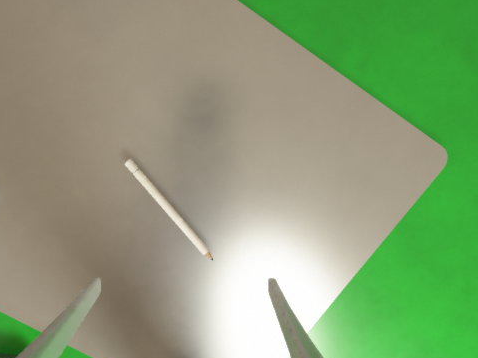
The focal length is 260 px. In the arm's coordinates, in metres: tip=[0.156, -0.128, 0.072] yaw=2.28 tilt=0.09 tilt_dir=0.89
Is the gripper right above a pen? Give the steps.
Pen: at (167, 207)
Spot straight below the gripper: (196, 177)
Offset right in the image ~ -0.028 m
Offset up in the image ~ -0.026 m
Image right, in the arm's axes = (cos(yaw), sin(yaw)) = (cos(2.28), sin(2.28)) = (-0.651, 0.759)
Image up, in the arm's axes = (-sin(yaw), cos(yaw)) = (-0.759, -0.651)
Move = offset right * image right + offset up * image up = -0.028 * (-0.651, 0.759) + (-0.026) * (-0.759, -0.651) = (0.038, -0.004) m
Goal = tip + move = (0.156, -0.128) + (0.038, -0.004) = (0.194, -0.132) m
Length of the move = sqrt(0.038**2 + (-0.004)**2) = 0.038 m
Lined up (within 0.02 m)? 0.038 >= 0.02, so no
